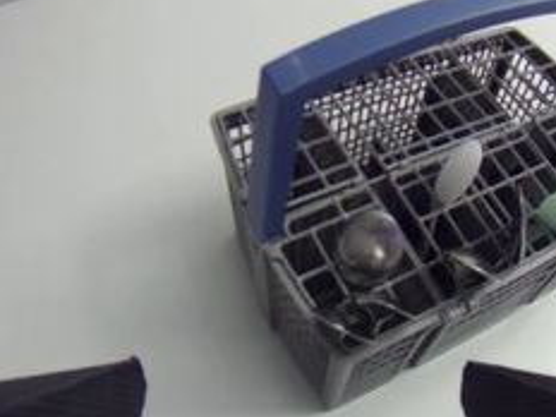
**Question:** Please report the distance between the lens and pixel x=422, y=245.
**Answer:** about 9.6 inches

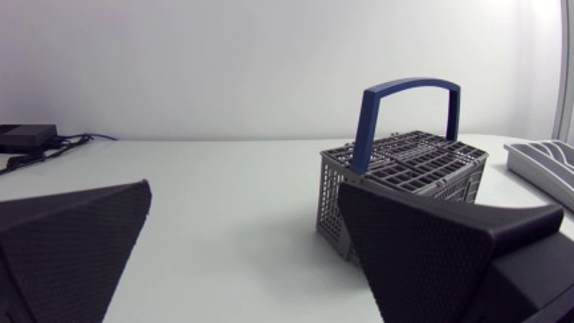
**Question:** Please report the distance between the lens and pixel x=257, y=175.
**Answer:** about 23.5 inches

